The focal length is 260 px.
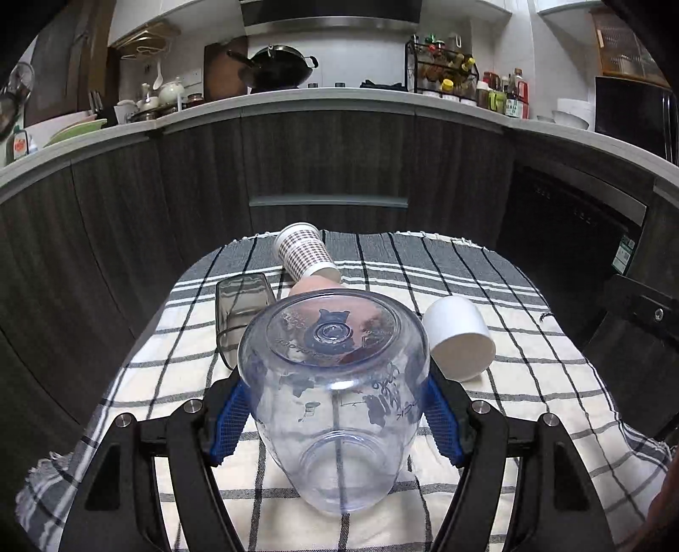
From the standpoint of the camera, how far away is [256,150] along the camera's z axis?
79.9 centimetres

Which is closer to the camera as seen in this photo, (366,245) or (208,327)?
(208,327)

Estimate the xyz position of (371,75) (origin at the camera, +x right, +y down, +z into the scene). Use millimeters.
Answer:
(187, -1131, 1035)

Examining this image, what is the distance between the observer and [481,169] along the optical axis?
79.9 centimetres

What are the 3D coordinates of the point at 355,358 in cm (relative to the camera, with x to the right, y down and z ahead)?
(0.6, 2.1, 7.6)

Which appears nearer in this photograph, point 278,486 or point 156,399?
point 278,486

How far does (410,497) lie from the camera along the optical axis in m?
0.14

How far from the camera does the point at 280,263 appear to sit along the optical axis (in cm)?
36.6

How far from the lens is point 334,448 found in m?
0.07

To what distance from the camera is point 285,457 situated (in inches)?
3.18

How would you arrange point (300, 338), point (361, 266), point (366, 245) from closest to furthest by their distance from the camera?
point (300, 338) → point (361, 266) → point (366, 245)

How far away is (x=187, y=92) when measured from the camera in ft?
3.35

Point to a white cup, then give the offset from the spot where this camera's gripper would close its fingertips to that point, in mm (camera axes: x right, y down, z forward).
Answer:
(460, 335), offset (102, 4, 64)

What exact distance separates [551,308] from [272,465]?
84.1 cm

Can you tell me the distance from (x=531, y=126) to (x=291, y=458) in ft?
3.28

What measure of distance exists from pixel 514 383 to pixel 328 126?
866 mm

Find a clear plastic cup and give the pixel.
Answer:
[335,382]

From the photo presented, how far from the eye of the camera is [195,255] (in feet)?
3.46

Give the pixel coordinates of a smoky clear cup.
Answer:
(239, 312)

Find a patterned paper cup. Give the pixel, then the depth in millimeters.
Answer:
(306, 254), 320 millimeters

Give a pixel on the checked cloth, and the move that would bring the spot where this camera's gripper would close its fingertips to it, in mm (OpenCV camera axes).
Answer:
[530,382], offset (212, 68, 81)

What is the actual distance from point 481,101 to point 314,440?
1382 mm
